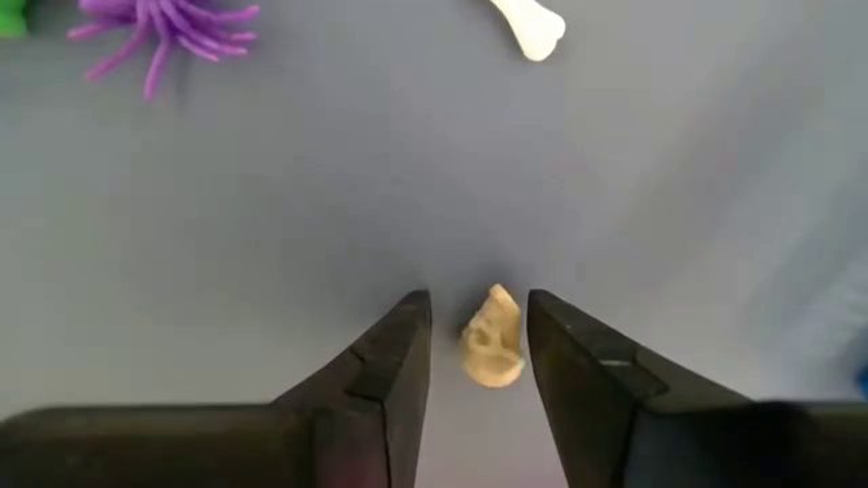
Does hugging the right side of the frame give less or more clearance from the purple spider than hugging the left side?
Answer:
more
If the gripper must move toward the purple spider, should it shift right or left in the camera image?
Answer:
left
